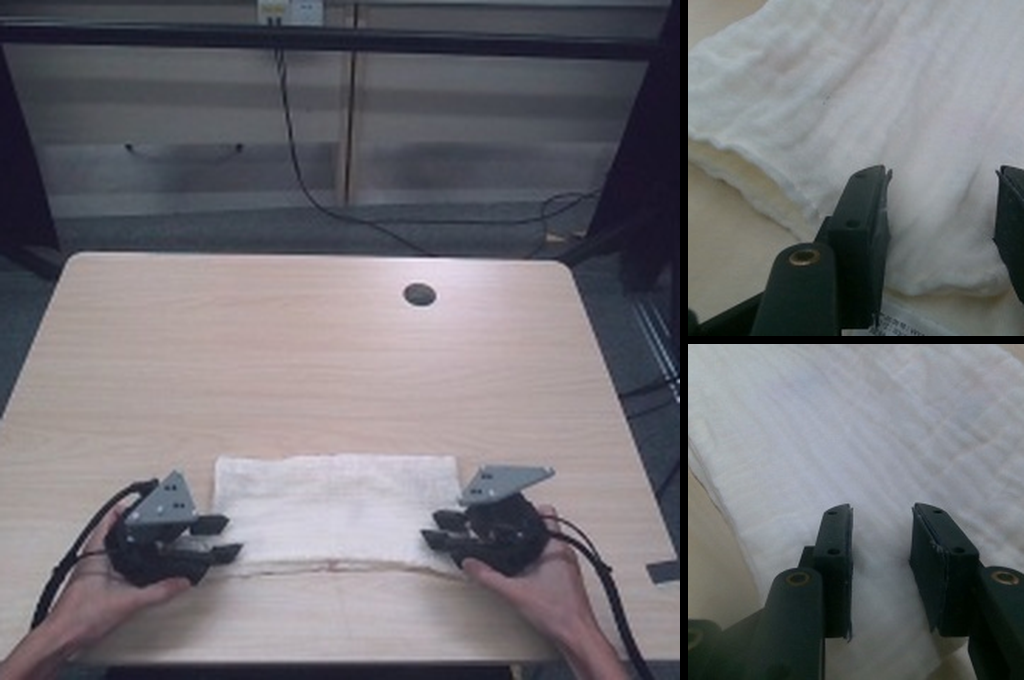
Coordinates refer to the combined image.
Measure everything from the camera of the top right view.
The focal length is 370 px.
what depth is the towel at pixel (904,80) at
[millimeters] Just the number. 121
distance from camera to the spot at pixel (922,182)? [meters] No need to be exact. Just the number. 0.10
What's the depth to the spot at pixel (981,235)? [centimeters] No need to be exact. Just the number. 9
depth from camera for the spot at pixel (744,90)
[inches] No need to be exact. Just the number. 4
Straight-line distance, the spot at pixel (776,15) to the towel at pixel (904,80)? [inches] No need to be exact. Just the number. 2
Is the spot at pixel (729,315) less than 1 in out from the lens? No
